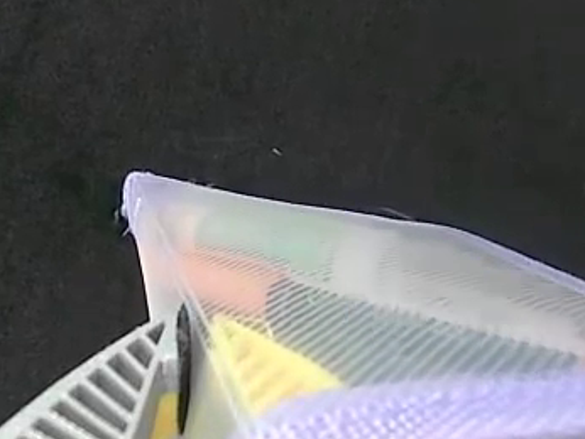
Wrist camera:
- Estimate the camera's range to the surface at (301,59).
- 29.5 cm
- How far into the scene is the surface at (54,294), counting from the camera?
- 26.5 cm
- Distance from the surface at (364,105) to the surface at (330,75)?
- 1.8 cm
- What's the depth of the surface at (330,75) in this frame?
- 29.7 cm
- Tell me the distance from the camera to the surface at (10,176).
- 26.7 cm
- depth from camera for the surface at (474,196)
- 30.2 cm
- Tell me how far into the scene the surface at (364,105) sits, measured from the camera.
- 29.8 cm
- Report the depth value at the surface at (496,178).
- 30.5 cm
